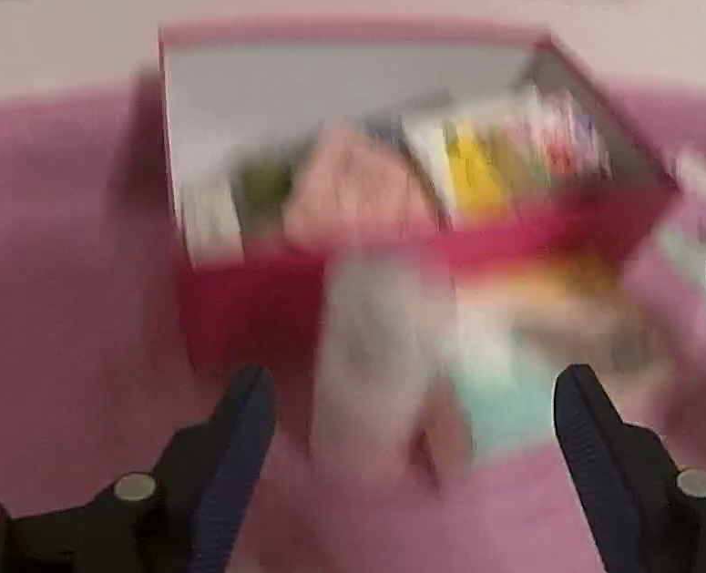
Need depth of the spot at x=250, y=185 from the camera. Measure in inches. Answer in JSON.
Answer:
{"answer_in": 11.5}
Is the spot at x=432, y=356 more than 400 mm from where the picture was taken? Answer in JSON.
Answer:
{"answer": false}
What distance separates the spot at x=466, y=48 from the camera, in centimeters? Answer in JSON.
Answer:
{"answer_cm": 36.1}
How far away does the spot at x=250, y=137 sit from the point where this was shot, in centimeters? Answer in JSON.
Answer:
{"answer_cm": 37.1}
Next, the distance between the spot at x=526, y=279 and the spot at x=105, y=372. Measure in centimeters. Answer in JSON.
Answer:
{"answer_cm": 22.0}
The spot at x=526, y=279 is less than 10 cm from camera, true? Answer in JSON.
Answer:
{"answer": false}
